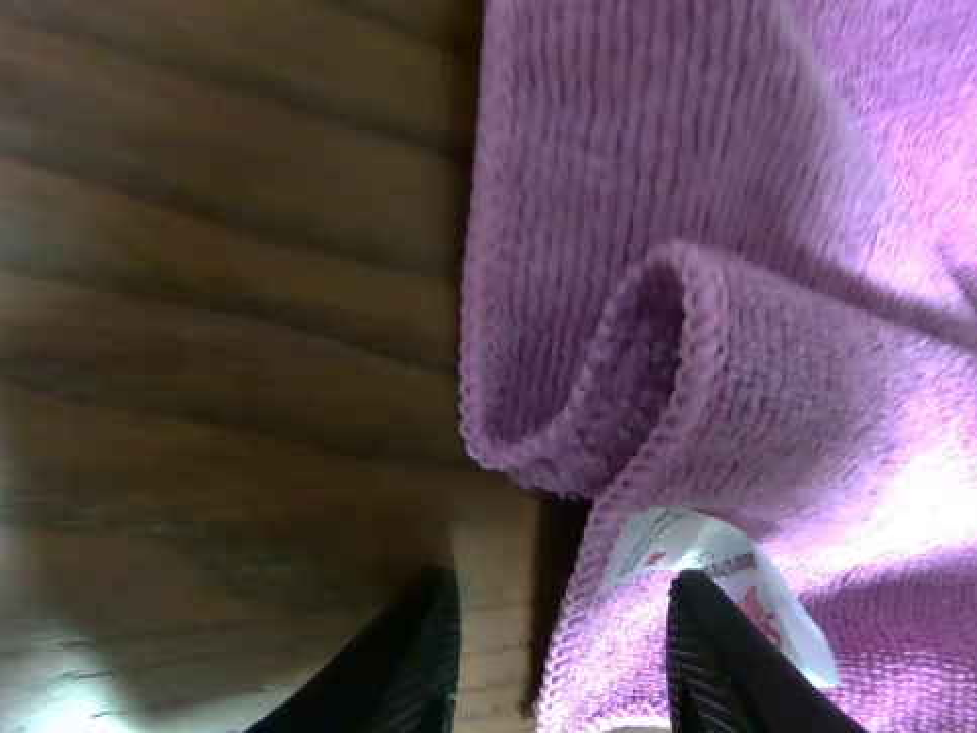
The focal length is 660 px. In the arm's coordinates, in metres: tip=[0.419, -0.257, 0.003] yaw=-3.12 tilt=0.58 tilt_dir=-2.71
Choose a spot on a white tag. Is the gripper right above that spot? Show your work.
White tag: at (670, 540)
Going straight down, the gripper lands at: (550, 601)
Gap right in the image ≈ 0.012 m
Gap up in the image ≈ 0.011 m
Image right, in the arm's axes = (cos(yaw), sin(yaw)) = (cos(-3.12), sin(-3.12)) = (-1.000, -0.022)
Image up, in the arm's axes = (-sin(yaw), cos(yaw)) = (0.022, -1.000)
Move = gap right · image right + gap up · image up = 0.012 · (-1.000, -0.022) + 0.011 · (0.022, -1.000) = (-0.012, -0.011) m
Goal = tip + move = (0.419, -0.257) + (-0.012, -0.011) = (0.407, -0.268) m
Length of the move = √((-0.012)² + (-0.011)²) = 0.016 m
Lined up (within 0.02 m)? 0.016 < 0.02, so yes
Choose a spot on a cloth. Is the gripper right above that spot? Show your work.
Cloth: at (943, 461)
Going straight down, the gripper lands at: (550, 601)
Gap right in the image ≈ 0.052 m
Gap up in the image ≈ 0.020 m
Image right, in the arm's axes = (cos(yaw), sin(yaw)) = (cos(-3.12), sin(-3.12)) = (-1.000, -0.022)
Image up, in the arm's axes = (-sin(yaw), cos(yaw)) = (0.022, -1.000)
Move = gap right · image right + gap up · image up = 0.052 · (-1.000, -0.022) + 0.020 · (0.022, -1.000) = (-0.052, -0.021) m
Goal = tip + move = (0.419, -0.257) + (-0.052, -0.021) = (0.367, -0.278) m
Length of the move = √((-0.052)² + (-0.021)²) = 0.056 m
Lined up (within 0.02 m)? 0.056 ≥ 0.02, so no
